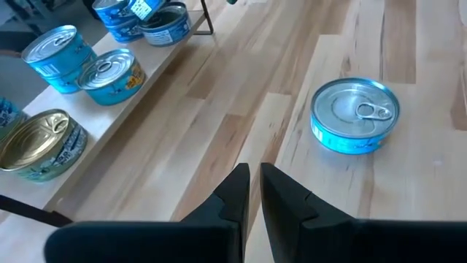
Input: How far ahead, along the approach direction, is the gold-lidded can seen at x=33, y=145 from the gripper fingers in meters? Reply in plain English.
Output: Measured along the approach axis, the fingertips are short of the gold-lidded can seen at x=33, y=145 by 0.142 m.
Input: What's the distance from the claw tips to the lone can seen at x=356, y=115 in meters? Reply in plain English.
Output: The gap between the jaw tips and the lone can seen at x=356, y=115 is about 0.179 m.
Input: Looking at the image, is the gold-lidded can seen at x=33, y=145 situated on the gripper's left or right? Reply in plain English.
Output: To center on the gold-lidded can seen at x=33, y=145, the arm must translate left.
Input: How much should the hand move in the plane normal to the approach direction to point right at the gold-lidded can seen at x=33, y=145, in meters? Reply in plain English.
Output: To line the gripper up with the gold-lidded can seen at x=33, y=145 in its own frame, it should move 0.234 m to the left and 0.045 m down.
